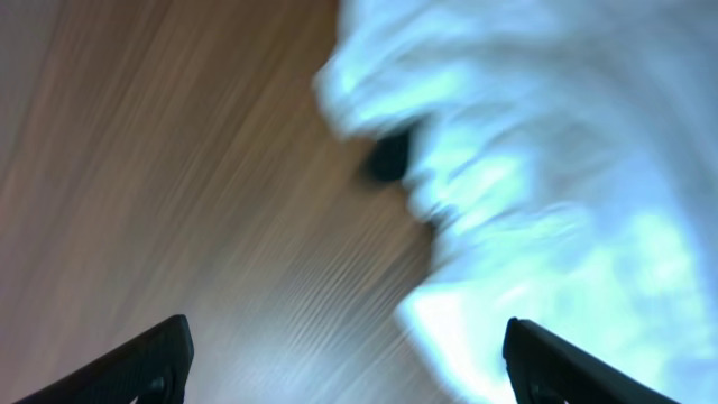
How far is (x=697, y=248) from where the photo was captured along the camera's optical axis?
0.16 m

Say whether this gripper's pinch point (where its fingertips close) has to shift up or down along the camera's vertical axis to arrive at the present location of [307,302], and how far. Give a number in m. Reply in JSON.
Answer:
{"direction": "down", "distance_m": 0.031}

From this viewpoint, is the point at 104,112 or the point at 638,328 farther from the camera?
the point at 104,112

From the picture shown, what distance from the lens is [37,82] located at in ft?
1.16

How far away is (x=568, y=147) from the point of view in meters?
0.18

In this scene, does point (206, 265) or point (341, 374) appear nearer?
point (341, 374)

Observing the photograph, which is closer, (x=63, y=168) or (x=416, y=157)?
(x=416, y=157)

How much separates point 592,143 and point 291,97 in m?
0.17

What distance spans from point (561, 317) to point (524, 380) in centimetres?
11.2

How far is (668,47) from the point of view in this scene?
0.533 ft

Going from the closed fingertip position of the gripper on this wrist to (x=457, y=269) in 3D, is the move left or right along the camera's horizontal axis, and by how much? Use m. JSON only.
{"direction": "right", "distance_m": 0.055}

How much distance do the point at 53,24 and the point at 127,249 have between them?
228 millimetres

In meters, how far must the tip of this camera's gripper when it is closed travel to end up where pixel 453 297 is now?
0.12

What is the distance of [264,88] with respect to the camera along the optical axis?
24.6 centimetres

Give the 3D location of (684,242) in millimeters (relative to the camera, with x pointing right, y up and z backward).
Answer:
(147, -19, -160)

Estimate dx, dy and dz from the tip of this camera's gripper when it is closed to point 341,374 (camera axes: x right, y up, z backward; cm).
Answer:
(-0.9, -7.4, -13.2)

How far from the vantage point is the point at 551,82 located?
0.591ft

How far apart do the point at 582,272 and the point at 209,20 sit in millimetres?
288

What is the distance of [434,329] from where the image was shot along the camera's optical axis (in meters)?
0.20

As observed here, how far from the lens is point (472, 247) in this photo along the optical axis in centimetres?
19.4

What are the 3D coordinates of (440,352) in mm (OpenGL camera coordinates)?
(47, -84, -201)

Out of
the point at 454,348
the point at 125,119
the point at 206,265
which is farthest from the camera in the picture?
the point at 125,119

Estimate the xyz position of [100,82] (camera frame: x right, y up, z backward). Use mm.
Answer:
(-224, 104, -316)

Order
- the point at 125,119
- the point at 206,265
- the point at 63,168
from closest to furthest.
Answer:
the point at 206,265 → the point at 125,119 → the point at 63,168

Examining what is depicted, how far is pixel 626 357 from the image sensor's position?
16.8cm

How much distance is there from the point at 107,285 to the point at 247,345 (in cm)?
15.8

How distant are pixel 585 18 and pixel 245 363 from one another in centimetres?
29.1
